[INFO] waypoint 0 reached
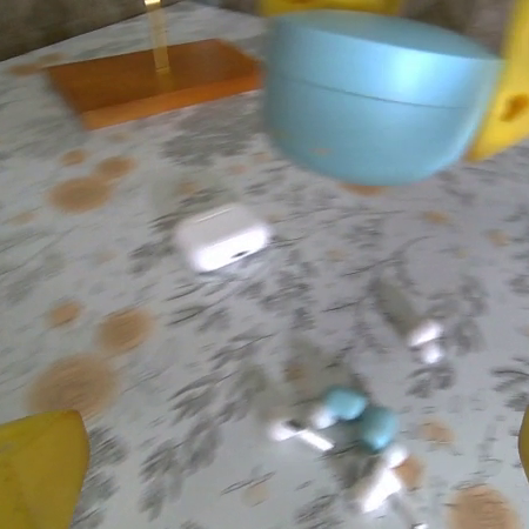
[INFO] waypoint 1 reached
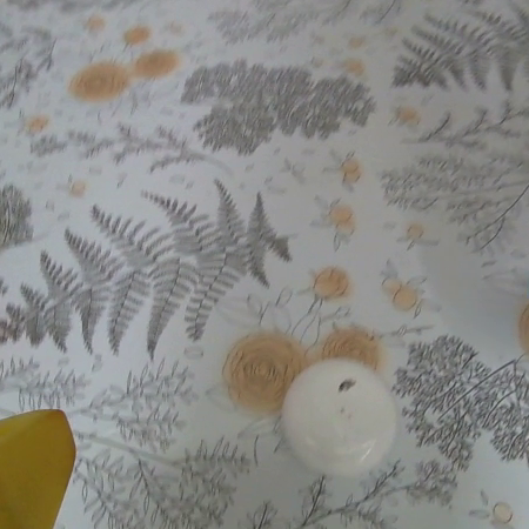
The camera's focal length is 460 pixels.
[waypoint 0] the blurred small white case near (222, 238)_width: 54 mm
